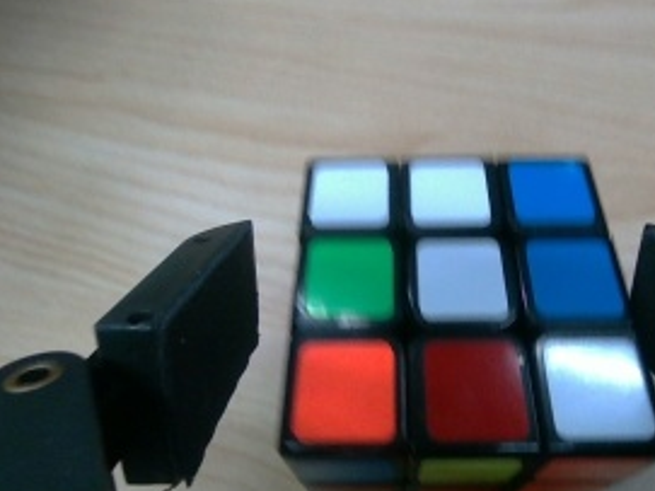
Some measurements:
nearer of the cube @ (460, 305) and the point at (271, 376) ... cube @ (460, 305)
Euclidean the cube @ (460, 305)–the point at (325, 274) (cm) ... 2
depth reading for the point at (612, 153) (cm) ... 17
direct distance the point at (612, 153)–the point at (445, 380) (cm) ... 13
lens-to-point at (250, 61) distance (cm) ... 22
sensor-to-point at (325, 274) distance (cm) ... 9
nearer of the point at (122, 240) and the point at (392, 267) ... point at (392, 267)
